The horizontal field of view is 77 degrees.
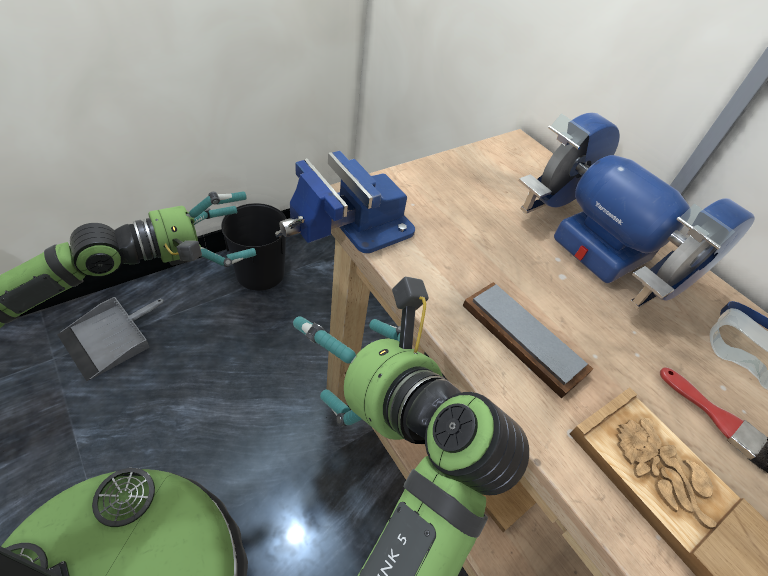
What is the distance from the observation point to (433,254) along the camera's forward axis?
91.9 cm

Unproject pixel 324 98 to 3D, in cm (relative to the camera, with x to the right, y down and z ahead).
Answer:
(-22.5, -71.7, 181.7)

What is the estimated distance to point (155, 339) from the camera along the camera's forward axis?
172.7cm

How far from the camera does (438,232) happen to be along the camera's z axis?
0.962 m

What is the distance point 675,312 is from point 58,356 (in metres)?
1.825

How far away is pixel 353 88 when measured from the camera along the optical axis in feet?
6.100

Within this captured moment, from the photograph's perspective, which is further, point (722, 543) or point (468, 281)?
point (468, 281)

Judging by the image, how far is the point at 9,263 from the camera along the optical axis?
5.169 ft

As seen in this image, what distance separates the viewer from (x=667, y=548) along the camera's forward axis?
2.029ft

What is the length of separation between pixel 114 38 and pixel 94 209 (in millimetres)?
568

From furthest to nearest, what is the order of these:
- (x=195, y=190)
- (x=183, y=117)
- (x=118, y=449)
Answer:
(x=195, y=190), (x=183, y=117), (x=118, y=449)

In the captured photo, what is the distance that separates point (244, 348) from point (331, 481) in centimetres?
57.7

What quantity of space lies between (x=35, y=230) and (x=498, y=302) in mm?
1521

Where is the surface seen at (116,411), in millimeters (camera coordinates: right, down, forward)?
(-859, 396, 1540)

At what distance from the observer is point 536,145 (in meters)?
1.223

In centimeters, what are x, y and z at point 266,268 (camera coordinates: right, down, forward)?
(-44.8, -7.4, 183.1)

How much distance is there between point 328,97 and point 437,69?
1.694 feet

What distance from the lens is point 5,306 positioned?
686 mm

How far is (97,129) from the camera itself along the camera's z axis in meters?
1.442

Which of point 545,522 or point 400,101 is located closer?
point 545,522

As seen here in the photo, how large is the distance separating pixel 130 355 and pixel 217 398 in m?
0.350

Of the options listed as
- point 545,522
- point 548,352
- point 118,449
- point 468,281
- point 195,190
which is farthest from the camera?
point 195,190

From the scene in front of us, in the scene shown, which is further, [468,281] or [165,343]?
[165,343]
